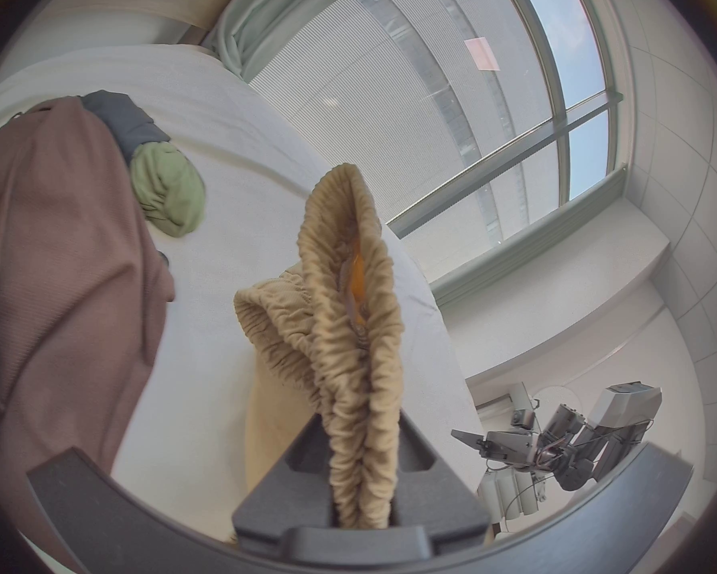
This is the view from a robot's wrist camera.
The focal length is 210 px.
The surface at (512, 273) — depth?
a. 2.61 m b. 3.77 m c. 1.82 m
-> c
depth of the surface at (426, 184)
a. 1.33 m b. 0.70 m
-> a
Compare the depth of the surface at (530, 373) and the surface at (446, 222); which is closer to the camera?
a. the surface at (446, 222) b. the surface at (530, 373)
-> a
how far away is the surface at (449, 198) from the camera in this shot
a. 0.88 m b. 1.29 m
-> b
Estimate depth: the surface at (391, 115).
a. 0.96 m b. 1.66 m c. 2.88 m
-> a
